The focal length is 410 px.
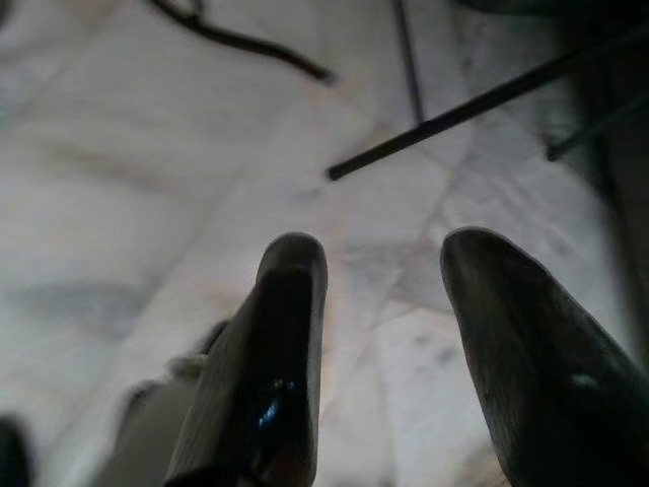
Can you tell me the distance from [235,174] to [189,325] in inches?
9.80

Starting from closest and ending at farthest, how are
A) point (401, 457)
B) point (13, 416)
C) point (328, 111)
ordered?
1. point (13, 416)
2. point (401, 457)
3. point (328, 111)

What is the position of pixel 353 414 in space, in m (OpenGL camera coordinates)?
(0.041, -0.278, -0.638)

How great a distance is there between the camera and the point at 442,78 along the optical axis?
803 mm

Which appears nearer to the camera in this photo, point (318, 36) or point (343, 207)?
point (343, 207)

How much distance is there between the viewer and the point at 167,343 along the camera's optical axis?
60.3 cm

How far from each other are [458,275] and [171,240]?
23.74 inches

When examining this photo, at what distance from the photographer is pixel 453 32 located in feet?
2.705

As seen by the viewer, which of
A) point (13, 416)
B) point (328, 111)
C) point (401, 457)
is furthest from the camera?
point (328, 111)

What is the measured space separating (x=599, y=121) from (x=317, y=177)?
472 mm

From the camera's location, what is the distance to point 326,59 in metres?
0.783

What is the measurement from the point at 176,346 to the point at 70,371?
0.146m

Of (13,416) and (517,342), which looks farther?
(13,416)

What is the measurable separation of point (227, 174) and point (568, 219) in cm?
65.2

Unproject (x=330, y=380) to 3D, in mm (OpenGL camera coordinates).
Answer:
(5, -226, -640)

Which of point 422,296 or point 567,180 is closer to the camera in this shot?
point 422,296

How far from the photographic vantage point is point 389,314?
2.227 ft

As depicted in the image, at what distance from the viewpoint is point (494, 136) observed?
0.798 m

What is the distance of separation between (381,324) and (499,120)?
468 mm

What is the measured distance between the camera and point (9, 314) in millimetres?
574

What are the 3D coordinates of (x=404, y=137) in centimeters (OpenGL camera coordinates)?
(10.9, 13.9, -57.9)

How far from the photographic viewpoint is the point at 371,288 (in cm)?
67.9

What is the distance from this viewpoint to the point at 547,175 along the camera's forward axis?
807 mm
